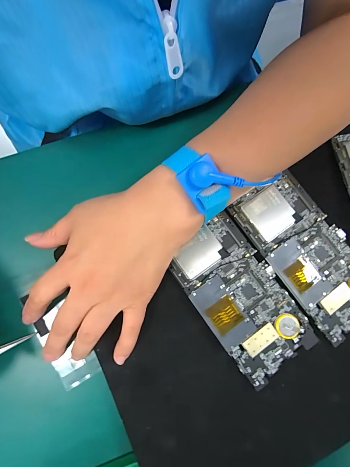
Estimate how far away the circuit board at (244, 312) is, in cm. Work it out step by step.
Edge pixels: (195, 234), (291, 357)
Actual size ≈ 13.5 cm
Size in the image = √((291 − 195)² + (357 − 234)²) = 156 px
Focal length ≈ 250 px
Distance from the camera = focal length × actual size ÷ size in the image = 250 × 13.5 ÷ 156 = 21.6 cm
